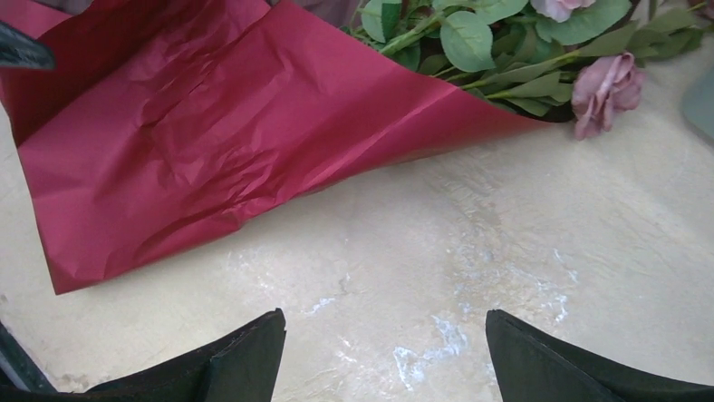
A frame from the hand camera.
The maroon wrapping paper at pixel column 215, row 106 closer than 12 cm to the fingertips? no
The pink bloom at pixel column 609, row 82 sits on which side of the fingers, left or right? right
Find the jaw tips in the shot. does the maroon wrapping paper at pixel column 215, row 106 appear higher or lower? higher
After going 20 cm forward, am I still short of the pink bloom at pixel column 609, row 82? no
